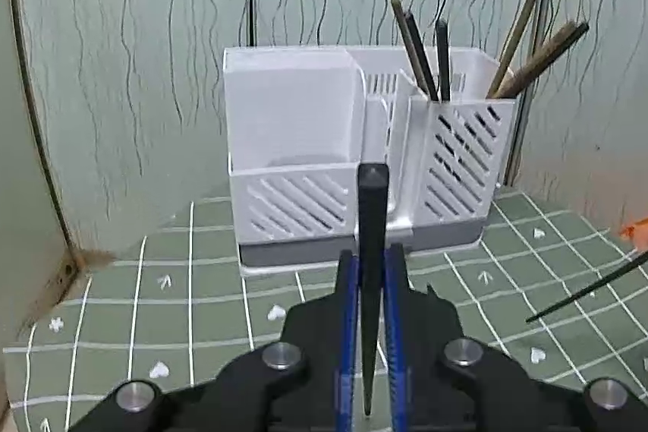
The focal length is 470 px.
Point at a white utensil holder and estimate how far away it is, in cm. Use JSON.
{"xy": [309, 113], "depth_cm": 36.1}
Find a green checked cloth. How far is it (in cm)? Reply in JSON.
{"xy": [174, 308], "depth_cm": 35.5}
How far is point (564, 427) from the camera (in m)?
0.06
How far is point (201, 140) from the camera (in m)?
0.77
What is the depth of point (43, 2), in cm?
63.1
